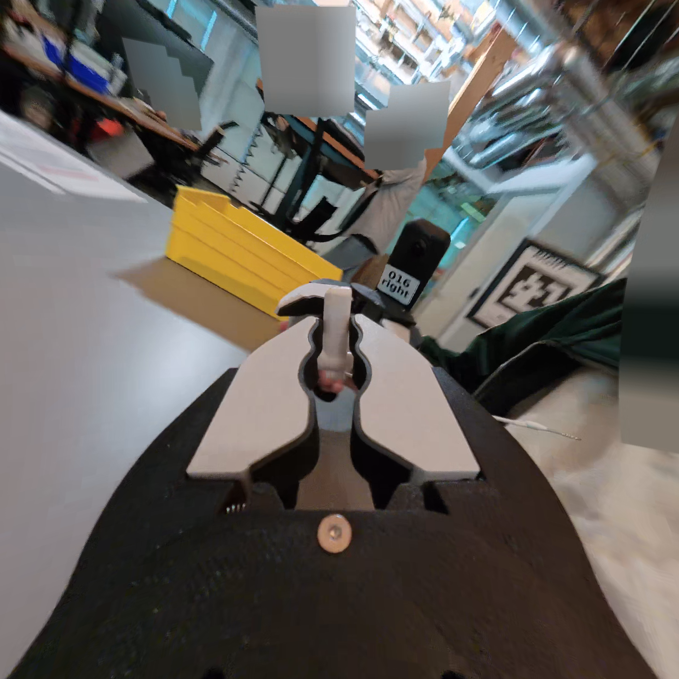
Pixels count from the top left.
[request] depth from camera for point [28, 528]
Give it in meters. Number only.
[reply] 0.126
[request] Give the depth of point [276, 127] relative to the camera. Give it in meters. Number only.
[reply] 1.704
[request] Along the viewing direction, how far away is point [654, 96]? Give it in meters. Number only.
[reply] 1.873
[request] Who is nearer to the camera, point [557, 492] or point [132, 597]?
[reply] point [132, 597]
[request] How far back is point [592, 202] relative to point [590, 314], as seen by the camera? Give it in meters. Number only.
[reply] 2.326
